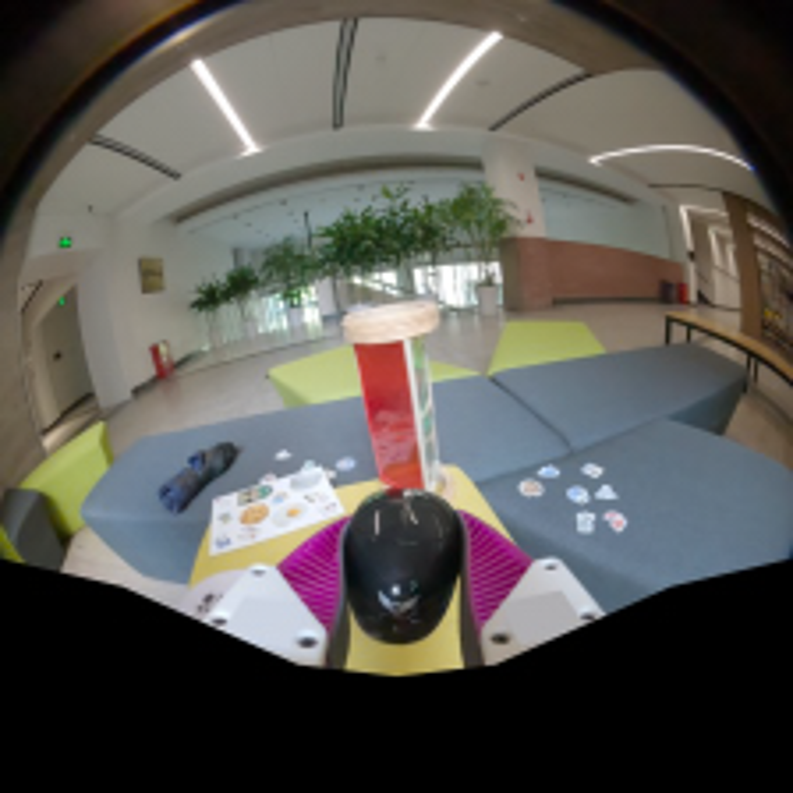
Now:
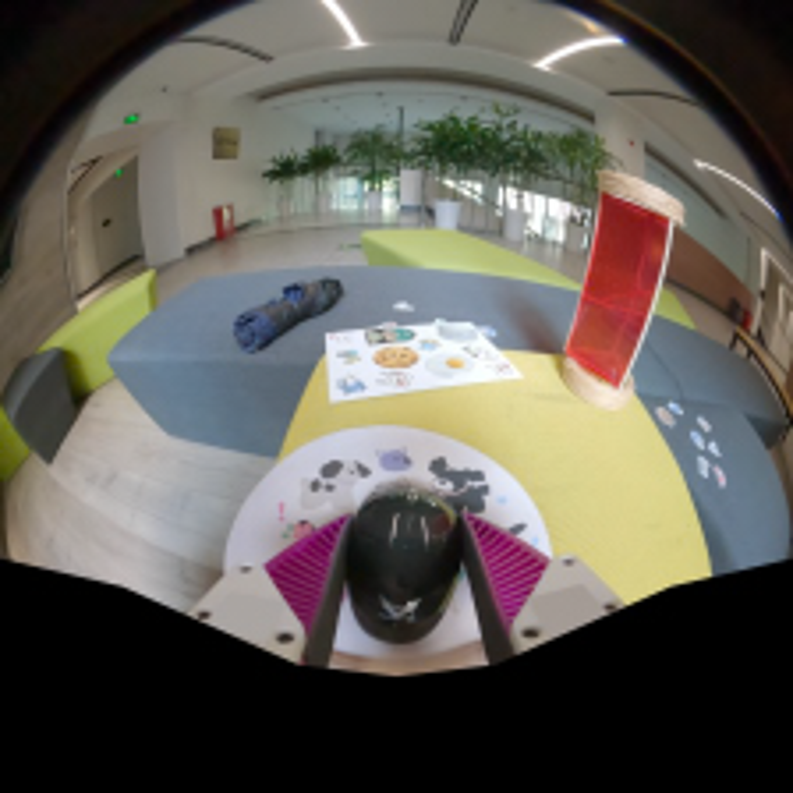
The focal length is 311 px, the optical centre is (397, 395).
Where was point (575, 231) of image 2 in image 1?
[486, 293]
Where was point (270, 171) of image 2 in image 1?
[196, 302]
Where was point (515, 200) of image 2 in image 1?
[428, 278]
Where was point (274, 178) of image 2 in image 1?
[201, 308]
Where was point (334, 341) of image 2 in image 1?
[218, 505]
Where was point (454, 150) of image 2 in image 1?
[354, 251]
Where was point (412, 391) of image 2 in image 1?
[259, 541]
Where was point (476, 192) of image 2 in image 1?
[386, 284]
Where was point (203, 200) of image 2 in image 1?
[139, 337]
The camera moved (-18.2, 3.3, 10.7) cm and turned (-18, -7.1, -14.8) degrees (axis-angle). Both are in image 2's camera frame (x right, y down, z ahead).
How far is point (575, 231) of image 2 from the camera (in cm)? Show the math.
Match in image 1: (486, 293)
Lens distortion: too large to triangulate
Depth by eye ≈ 316.8 cm
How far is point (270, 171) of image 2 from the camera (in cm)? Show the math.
Match in image 1: (196, 302)
Lens distortion: too large to triangulate
Depth by eye ≈ 442.9 cm
